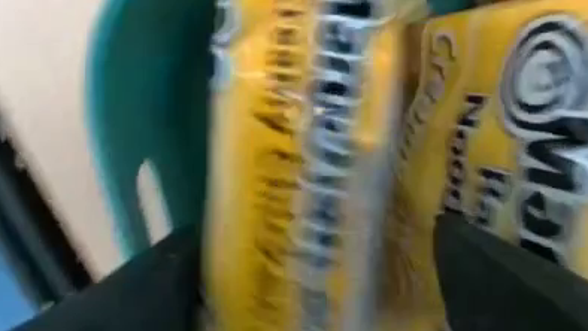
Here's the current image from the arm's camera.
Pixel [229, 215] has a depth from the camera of 8.4cm.
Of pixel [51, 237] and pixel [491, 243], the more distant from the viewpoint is pixel [51, 237].
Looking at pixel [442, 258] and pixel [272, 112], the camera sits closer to pixel [272, 112].
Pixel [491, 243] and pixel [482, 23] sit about 4.8cm from each other.
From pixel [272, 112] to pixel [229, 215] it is 1.9cm.
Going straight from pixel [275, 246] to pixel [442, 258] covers 3.8cm.
